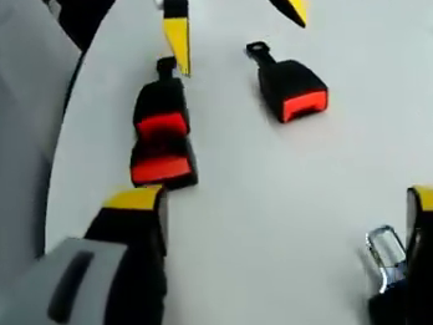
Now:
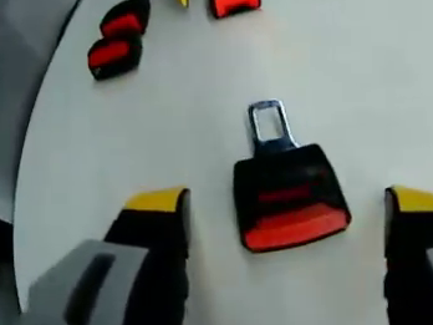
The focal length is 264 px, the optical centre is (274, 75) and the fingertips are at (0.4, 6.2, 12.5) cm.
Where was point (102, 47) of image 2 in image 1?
[149, 159]
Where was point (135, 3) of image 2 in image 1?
[167, 90]
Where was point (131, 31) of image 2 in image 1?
[177, 133]
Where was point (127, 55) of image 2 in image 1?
[184, 173]
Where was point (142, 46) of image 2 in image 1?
[193, 152]
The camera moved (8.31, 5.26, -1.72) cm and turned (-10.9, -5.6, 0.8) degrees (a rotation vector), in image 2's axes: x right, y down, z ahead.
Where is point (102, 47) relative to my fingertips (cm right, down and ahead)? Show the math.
Same point in image 1: (149, 159)
Lens distortion: too large to triangulate
Depth ≈ 20.0 cm
Right of the camera ≈ -15.5 cm
Down from the camera ≈ -2.5 cm
Offset = (right, down, depth) - fingertips = (-15.5, -2.5, 20.0) - (0.4, 6.2, 12.5) = (-15.9, -8.7, 7.5) cm
Between the fingers? no
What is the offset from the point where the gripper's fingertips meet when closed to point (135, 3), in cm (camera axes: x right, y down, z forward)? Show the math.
Same point in image 1: (167, 90)
Lens distortion: too large to triangulate
Depth ≈ 26.4 cm
Right of the camera ≈ -16.0 cm
Down from the camera ≈ -8.3 cm
Offset = (right, down, depth) - fingertips = (-16.0, -8.3, 26.4) - (0.4, 6.2, 12.5) = (-16.4, -14.5, 13.9) cm
Between the fingers? no
